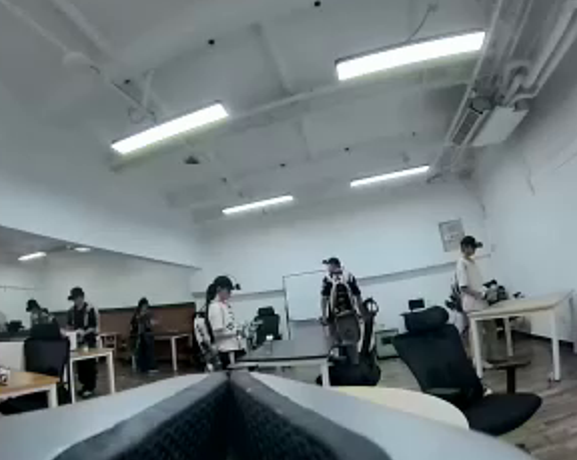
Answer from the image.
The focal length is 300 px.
quick q: the surface at (35, 265) farther from cam than the surface at (397, 385)? Answer: yes
How far away from the viewer does the surface at (399, 367) sit in metres? A rough figure will do. Answer: 4.5
Can you tell how far the surface at (427, 383) is from the camera in metres? A rough figure will do. Answer: 1.8
How much distance separates the camera from the surface at (453, 105) in metres? A rough figure will do. Answer: 4.0
